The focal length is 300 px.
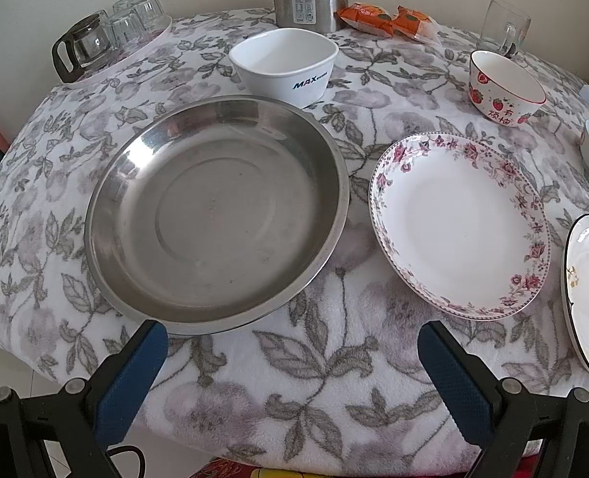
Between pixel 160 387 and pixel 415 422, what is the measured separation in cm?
19.1

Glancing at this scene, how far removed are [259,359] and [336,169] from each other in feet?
0.511

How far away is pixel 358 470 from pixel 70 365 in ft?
0.843

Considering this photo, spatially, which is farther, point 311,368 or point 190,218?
point 190,218

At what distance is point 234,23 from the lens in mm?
447

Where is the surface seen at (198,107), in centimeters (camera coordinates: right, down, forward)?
(-10.1, -13.8, 27.8)

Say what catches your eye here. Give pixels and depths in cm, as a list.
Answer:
- floral plate (461, 225): 23.3 cm
- steel pan (215, 215): 25.5 cm
- table (341, 389): 18.7 cm

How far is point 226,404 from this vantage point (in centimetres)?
18.5

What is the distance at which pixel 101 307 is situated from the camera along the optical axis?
8.72 inches

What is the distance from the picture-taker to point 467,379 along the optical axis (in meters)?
0.068

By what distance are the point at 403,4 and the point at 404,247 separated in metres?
0.554

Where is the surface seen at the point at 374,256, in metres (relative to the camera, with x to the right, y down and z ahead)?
(0.063, 0.014, 0.230)

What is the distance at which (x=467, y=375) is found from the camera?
69 millimetres

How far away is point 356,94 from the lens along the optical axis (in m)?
0.319

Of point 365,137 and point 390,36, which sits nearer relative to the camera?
point 365,137

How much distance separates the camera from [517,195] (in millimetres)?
230

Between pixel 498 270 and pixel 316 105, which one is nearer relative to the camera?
pixel 498 270

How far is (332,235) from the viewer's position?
204mm
